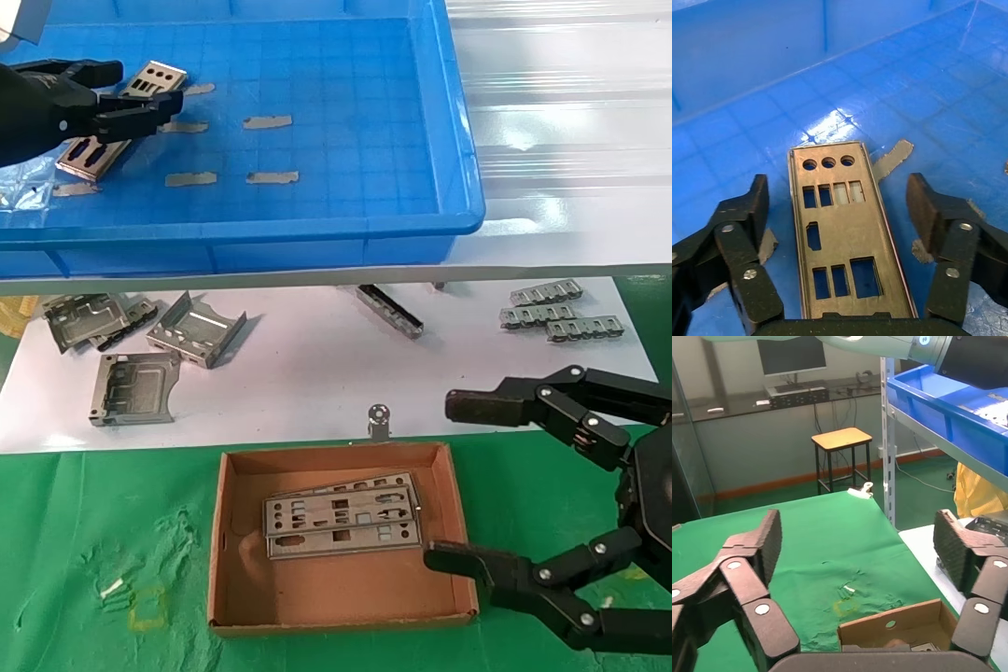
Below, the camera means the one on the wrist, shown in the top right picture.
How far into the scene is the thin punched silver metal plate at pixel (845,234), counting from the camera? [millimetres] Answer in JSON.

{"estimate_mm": 168}

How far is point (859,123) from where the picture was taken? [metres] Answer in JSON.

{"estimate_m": 0.235}

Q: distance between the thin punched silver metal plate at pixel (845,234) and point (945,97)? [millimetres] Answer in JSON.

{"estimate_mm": 152}

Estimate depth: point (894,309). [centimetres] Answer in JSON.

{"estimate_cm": 14.6}

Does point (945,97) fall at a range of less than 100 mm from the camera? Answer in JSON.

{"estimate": false}

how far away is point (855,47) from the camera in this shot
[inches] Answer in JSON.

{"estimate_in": 11.8}

